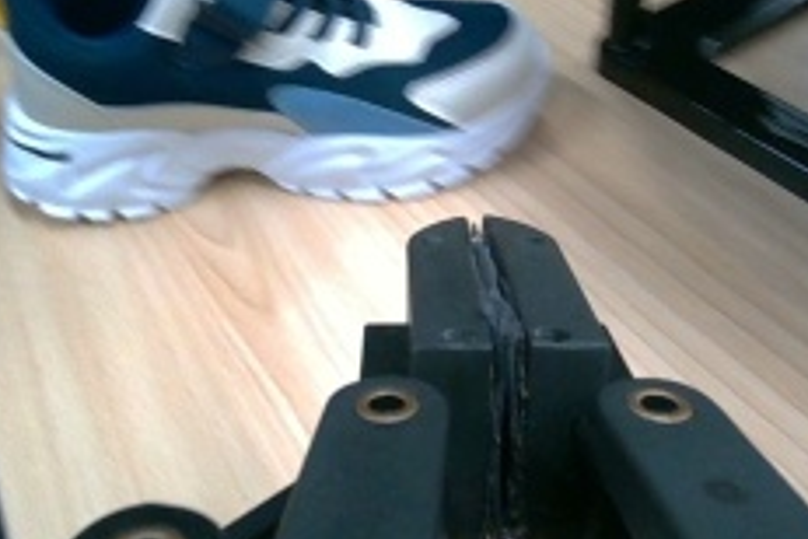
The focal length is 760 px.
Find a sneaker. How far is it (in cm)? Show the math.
Position in the image: (208, 64)
Endpoints: (13, 75), (540, 41)
Apparent span = sqrt((540 - 13)^2 + (75 - 41)^2) = 528 px
True span: about 19.7 cm
Distance from the camera = focal length * true span / apparent span = 760 * 19.7 / 528 = 28.4 cm
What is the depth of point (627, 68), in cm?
32.5
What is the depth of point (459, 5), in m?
0.304
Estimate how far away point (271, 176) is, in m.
0.307
